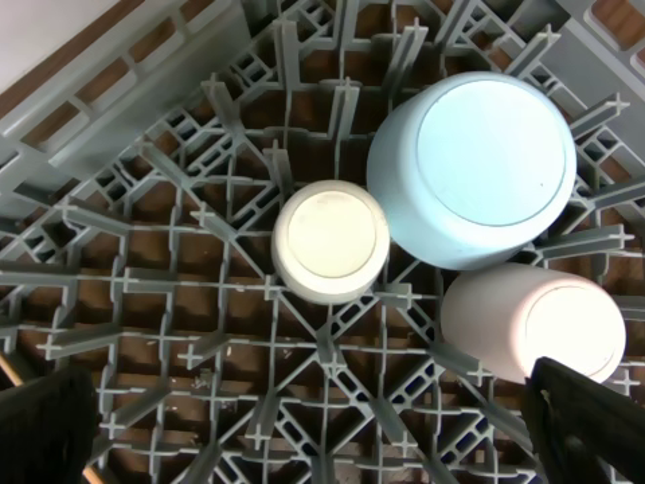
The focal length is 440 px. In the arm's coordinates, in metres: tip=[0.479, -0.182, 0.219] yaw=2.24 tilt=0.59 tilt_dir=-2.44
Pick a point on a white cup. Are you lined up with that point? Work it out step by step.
White cup: at (526, 313)
Going straight down, the gripper lands at: (310, 339)
Offset right in the picture ≈ 0.110 m
Offset up in the picture ≈ 0.019 m
Picture right, in the arm's axes = (cos(yaw), sin(yaw)) = (cos(2.24), sin(2.24)) = (-0.620, 0.784)
Picture up, in the arm's axes = (-sin(yaw), cos(yaw)) = (-0.784, -0.620)
Move = offset right × picture right + offset up × picture up = 0.110 × (-0.620, 0.784) + 0.019 × (-0.784, -0.620) = (-0.083, 0.074) m
Goal = tip + move = (0.479, -0.182) + (-0.083, 0.074) = (0.396, -0.108) m
Distance to move = √((-0.083)² + 0.074²) = 0.111 m
Lined up (within 0.02 m)? 0.111 ≥ 0.02, so no
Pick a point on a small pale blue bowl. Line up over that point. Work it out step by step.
Small pale blue bowl: at (472, 152)
Going straight down, the gripper lands at: (310, 339)
Offset right in the picture ≈ 0.087 m
Offset up in the picture ≈ 0.103 m
Picture right, in the arm's axes = (cos(yaw), sin(yaw)) = (cos(2.24), sin(2.24)) = (-0.620, 0.784)
Picture up, in the arm's axes = (-sin(yaw), cos(yaw)) = (-0.784, -0.620)
Move = offset right × picture right + offset up × picture up = 0.087 × (-0.620, 0.784) + 0.103 × (-0.784, -0.620) = (-0.135, 0.004) m
Goal = tip + move = (0.479, -0.182) + (-0.135, 0.004) = (0.344, -0.178) m
Distance to move = √((-0.135)² + 0.004²) = 0.135 m
Already lined up (within 0.02 m)? 0.135 ≥ 0.02, so no
